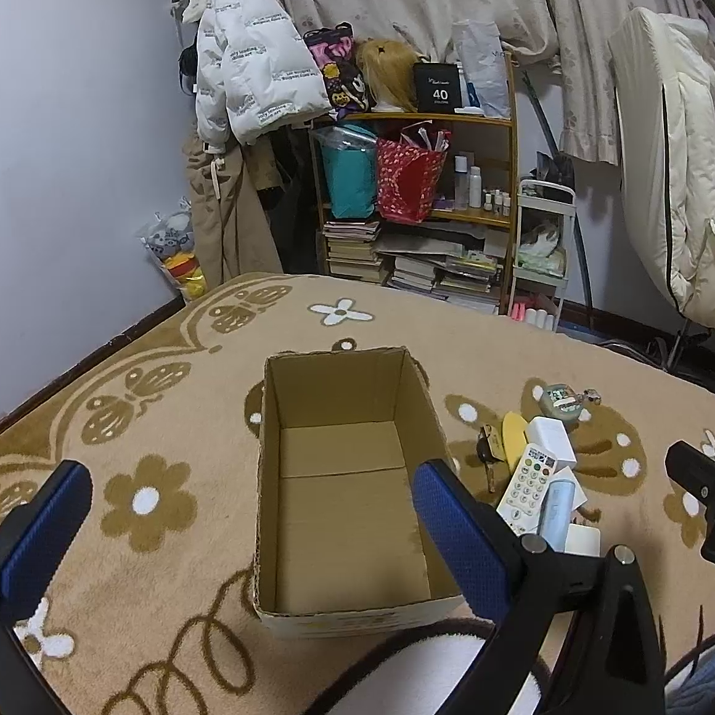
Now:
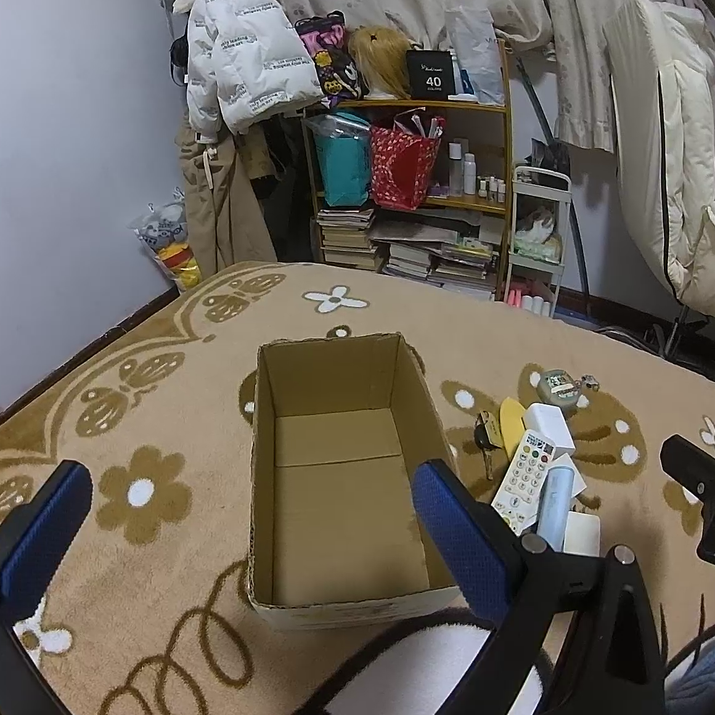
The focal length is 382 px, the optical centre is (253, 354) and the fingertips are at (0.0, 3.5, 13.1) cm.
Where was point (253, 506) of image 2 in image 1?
[258, 516]
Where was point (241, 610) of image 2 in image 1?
[243, 618]
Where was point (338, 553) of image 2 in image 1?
[341, 563]
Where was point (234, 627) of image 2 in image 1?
[236, 635]
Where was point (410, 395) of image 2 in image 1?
[414, 408]
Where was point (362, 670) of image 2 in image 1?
[362, 678]
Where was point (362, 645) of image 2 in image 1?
[363, 654]
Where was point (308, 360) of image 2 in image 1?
[314, 372]
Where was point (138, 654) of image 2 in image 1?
[140, 661]
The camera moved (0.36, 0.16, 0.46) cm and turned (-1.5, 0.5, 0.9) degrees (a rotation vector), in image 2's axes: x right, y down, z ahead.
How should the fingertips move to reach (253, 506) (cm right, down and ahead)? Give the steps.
In image 1: (258, 516)
Lens distortion: small
Without the rotation = (258, 516) rotated by (1.5, -0.5, -0.9) degrees = (257, 504)
Parallax in x = 257 − 253 = 4 px, too small to triangulate
Depth by eye ≈ 24.1 cm
Right of the camera ≈ 0.0 cm
Down from the camera ≈ 10.2 cm
From the fingertips = (right, down, depth) − fingertips = (0.0, 10.2, 24.1) − (0.0, 3.5, 13.1) = (0.0, 6.7, 11.0) cm
Would the fingertips close on that exact spot? no
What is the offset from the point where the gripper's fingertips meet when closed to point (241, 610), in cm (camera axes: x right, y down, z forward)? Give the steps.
In image 1: (243, 618)
Lens distortion: too large to triangulate
Depth by eye ≈ 27.2 cm
Right of the camera ≈ -1.0 cm
Down from the camera ≈ 21.9 cm
From the fingertips = (right, down, depth) − fingertips = (-1.0, 21.9, 27.2) − (0.0, 3.5, 13.1) = (-1.0, 18.4, 14.1) cm
Would the fingertips close on that exact spot? no
